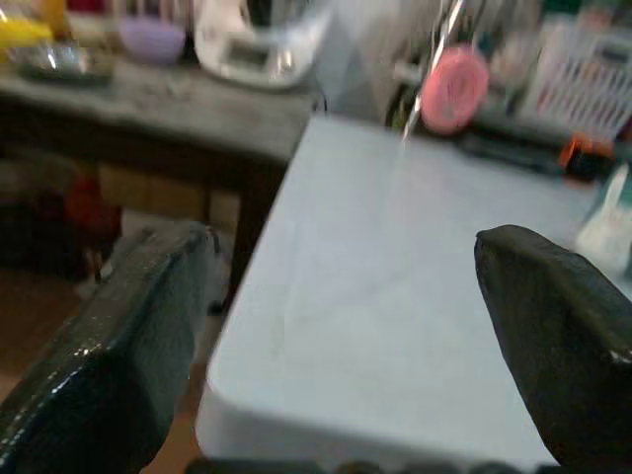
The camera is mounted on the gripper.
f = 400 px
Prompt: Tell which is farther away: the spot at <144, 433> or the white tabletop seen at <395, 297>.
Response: white tabletop seen at <395, 297>

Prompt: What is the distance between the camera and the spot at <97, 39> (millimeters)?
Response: 895

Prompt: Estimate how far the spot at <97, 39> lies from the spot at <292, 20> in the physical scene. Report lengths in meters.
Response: 0.444

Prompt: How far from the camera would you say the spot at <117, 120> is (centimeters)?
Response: 55.0

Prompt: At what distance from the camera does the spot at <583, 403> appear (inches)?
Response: 2.5

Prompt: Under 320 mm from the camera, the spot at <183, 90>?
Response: no

